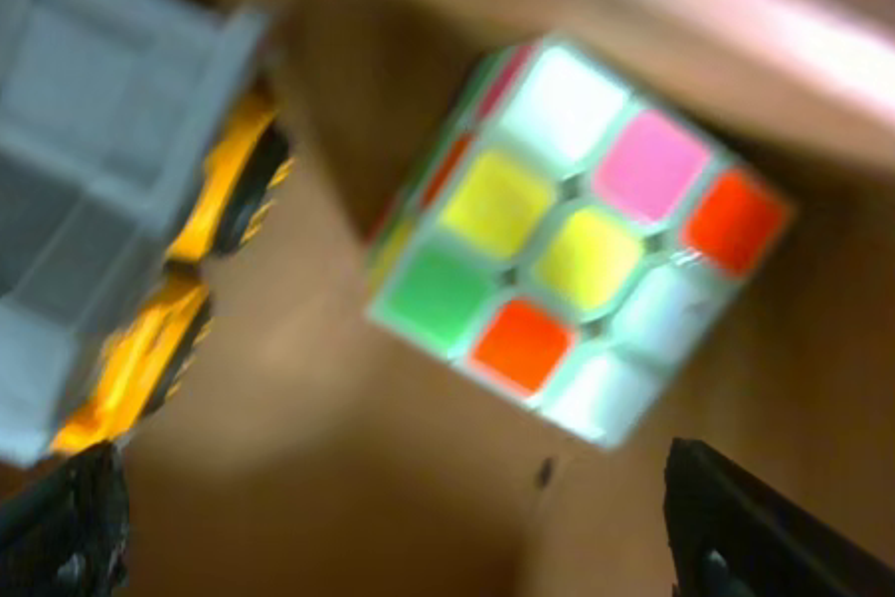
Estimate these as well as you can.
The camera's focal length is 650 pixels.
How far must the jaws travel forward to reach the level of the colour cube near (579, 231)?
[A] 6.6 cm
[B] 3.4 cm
[B] 3.4 cm
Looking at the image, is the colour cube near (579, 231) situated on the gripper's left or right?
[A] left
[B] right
[B] right
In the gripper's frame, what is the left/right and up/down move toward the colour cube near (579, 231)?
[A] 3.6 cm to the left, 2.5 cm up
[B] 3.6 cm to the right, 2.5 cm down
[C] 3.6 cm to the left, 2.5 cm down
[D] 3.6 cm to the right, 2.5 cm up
[D] 3.6 cm to the right, 2.5 cm up
